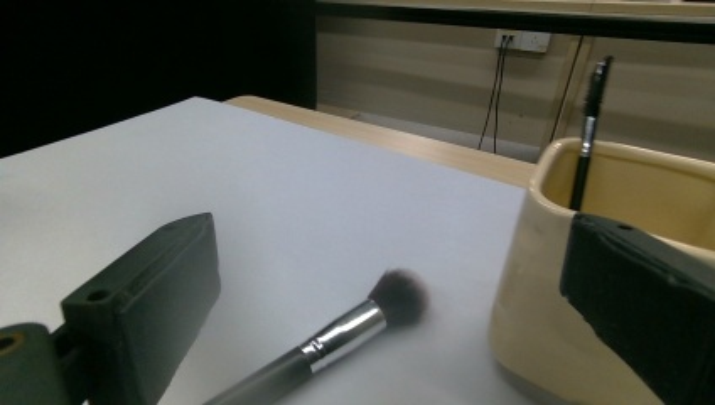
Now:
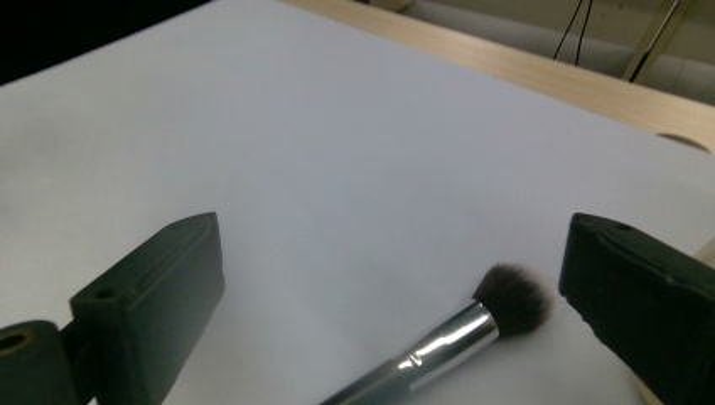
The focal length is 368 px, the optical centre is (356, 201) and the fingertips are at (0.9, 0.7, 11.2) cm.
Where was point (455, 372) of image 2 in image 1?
[352, 355]
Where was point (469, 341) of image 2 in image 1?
[361, 330]
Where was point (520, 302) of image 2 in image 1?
[404, 299]
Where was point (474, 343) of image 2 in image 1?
[365, 331]
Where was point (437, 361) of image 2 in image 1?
[335, 346]
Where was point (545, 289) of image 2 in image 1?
[425, 289]
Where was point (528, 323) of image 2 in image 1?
[412, 316]
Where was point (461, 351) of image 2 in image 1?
[354, 338]
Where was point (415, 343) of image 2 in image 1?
[319, 331]
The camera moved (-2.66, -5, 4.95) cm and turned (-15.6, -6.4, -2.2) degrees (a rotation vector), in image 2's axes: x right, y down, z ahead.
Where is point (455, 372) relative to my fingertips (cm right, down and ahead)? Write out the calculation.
Same point in image 1: (352, 355)
Lens distortion: small
Without the rotation = (352, 355) rotated by (15.6, 6.4, 2.2) degrees = (389, 248)
Parallax in y = 248 - 372 = -124 px
Pixels from centre = 248 - 201 = 47 px
Depth = (focal length * move down - pixels from centre * move ahead) / parallax = (368 * (-5) - 47 * 4.95) / (-124) = (-1840 - 232.65) / (-124) = -2072.65 / (-124) = 16.7 cm
Right of the camera = (x - centre x) * depth / focal length = (455 - 356) * 16.7 / 368 = 4.5 cm
Down from the camera = (y - centre y) * depth / focal length = (372 - 201) * 16.7 / 368 = 7.8 cm
Offset = (right, down, depth) - fingertips = (4.5, 7.8, 16.7) - (0.9, 0.7, 11.2) = (3.6, 7.1, 5.5) cm
Would closing now pinch that exact spot? no
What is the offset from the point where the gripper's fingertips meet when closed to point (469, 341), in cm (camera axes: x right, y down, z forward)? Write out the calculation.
Same point in image 1: (361, 330)
Lens distortion: small
Without the rotation = (361, 330) rotated by (15.6, 6.4, 2.2) degrees = (398, 226)
Parallax in y = 226 - 341 = -115 px
Pixels from centre = 226 - 201 = 25 px
Depth = (focal length * move down - pixels from centre * move ahead) / parallax = (368 * (-5) - 25 * 4.95) / (-115) = (-1840 - 123.75) / (-115) = -1963.75 / (-115) = 17.1 cm
Right of the camera = (x - centre x) * depth / focal length = (469 - 356) * 17.1 / 368 = 5.3 cm
Down from the camera = (y - centre y) * depth / focal length = (341 - 201) * 17.1 / 368 = 6.5 cm
Offset = (right, down, depth) - fingertips = (5.3, 6.5, 17.1) - (0.9, 0.7, 11.2) = (4.4, 5.8, 5.9) cm
Would closing now pinch that exact spot? no
